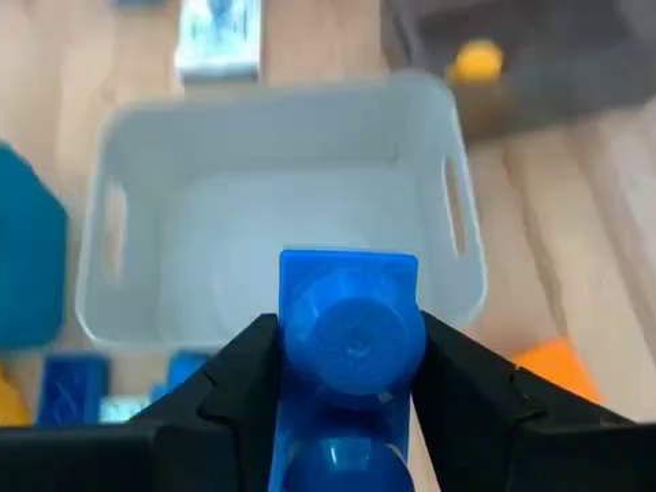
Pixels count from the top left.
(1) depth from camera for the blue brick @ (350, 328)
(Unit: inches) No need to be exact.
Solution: 3in
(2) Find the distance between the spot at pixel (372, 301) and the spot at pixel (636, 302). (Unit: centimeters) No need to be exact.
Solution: 27cm
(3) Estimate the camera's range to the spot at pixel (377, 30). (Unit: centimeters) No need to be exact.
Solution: 36cm
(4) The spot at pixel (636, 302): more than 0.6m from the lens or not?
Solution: No
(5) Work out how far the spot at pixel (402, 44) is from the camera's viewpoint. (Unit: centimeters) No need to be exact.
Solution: 28cm
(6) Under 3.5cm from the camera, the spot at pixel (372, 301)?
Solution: No
